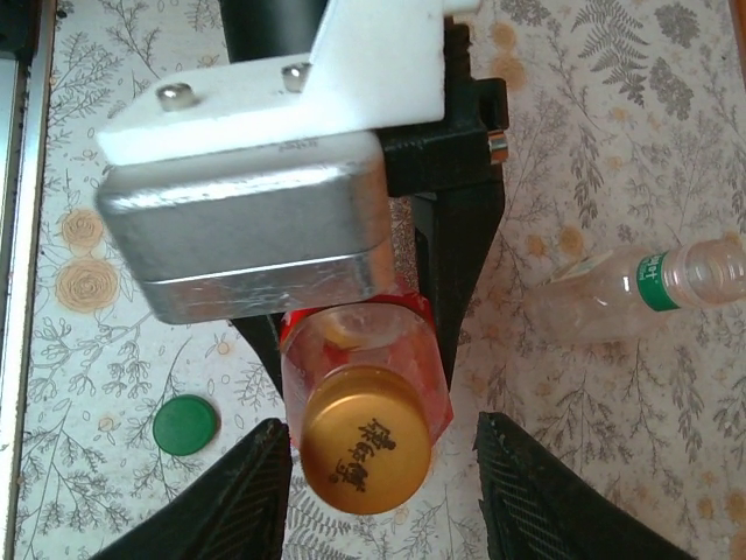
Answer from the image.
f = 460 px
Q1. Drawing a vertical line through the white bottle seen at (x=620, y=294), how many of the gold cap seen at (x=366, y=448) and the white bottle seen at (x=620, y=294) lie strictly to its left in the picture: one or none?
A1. one

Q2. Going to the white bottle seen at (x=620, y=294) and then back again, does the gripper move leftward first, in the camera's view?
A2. no

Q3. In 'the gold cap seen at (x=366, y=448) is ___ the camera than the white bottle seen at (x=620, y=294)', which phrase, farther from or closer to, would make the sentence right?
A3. closer to

